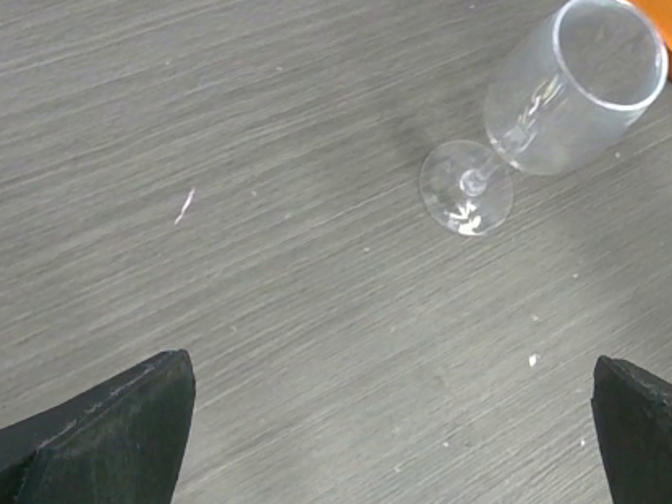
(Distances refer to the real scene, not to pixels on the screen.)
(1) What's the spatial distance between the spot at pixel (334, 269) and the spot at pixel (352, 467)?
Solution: 12.0 centimetres
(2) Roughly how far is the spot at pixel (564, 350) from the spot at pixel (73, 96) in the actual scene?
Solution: 34.8 centimetres
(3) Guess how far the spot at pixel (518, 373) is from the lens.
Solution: 44.4 centimetres
